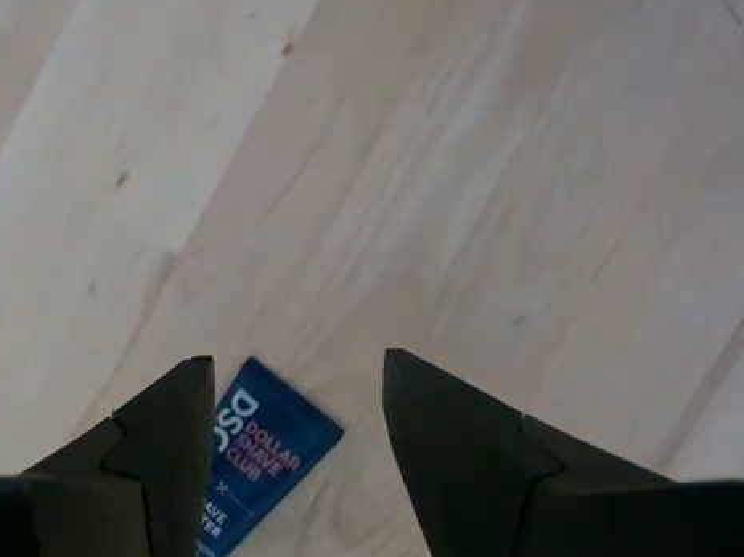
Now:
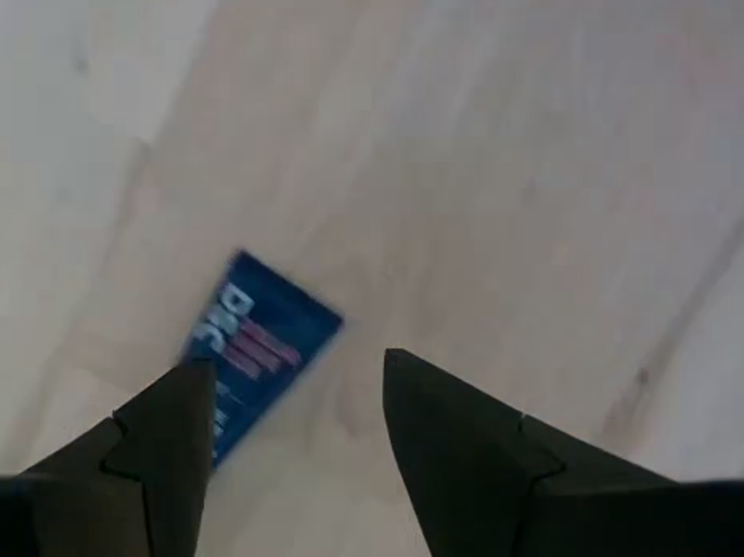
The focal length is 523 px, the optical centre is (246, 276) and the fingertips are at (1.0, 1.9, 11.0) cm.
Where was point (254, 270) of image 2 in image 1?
[262, 376]
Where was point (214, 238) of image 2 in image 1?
[228, 340]
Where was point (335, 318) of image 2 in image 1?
[335, 428]
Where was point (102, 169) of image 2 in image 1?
[130, 272]
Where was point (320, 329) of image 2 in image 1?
[320, 437]
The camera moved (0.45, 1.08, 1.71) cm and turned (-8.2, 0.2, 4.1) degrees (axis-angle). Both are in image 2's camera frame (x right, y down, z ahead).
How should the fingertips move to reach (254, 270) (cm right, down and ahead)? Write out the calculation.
Match in image 1: (262, 376)
Lens distortion: small
Corrected for the turn = (262, 376) rotated by (8.2, -0.2, -4.1) degrees = (264, 299)
Parallax in y = 299 − 270 = 29 px
Pixels from centre = 299 − 276 = 23 px
Depth = (focal length × move down − pixels from centre × move ahead) ÷ parallax = (523 × 1.08 − 23 × 1.71) ÷ 29 = (564.84 − 39.33) ÷ 29 = 525.51 ÷ 29 = 18.1 cm
Right of the camera = (x − centre x) × depth ÷ focal length = (254 − 246) × 18.1 ÷ 523 = 0.3 cm
Down from the camera = (y − centre y) × depth ÷ focal length = (270 − 276) × 18.1 ÷ 523 = -0.2 cm
Offset = (right, down, depth) − fingertips = (0.3, -0.2, 18.1) − (1.0, 1.9, 11.0) = (-0.7, -2.1, 7.1) cm
Between the fingers? no
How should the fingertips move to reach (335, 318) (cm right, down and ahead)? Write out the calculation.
Match in image 1: (335, 428)
Lens distortion: small
Corrected for the turn = (335, 428) rotated by (8.2, -0.2, -4.1) degrees = (338, 343)
Parallax in y = 343 − 318 = 25 px
Pixels from centre = 343 − 276 = 67 px
Depth = (focal length × move down − pixels from centre × move ahead) ÷ parallax = (523 × 1.08 − 67 × 1.71) ÷ 25 = (564.84 − 114.57) ÷ 25 = 450.27 ÷ 25 = 18.0 cm
Right of the camera = (x − centre x) × depth ÷ focal length = (335 − 246) × 18.0 ÷ 523 = 3.1 cm
Down from the camera = (y − centre y) × depth ÷ focal length = (318 − 276) × 18.0 ÷ 523 = 1.4 cm
Offset = (right, down, depth) − fingertips = (3.1, 1.4, 18.0) − (1.0, 1.9, 11.0) = (2.1, -0.5, 7.0) cm
Between the fingers? no
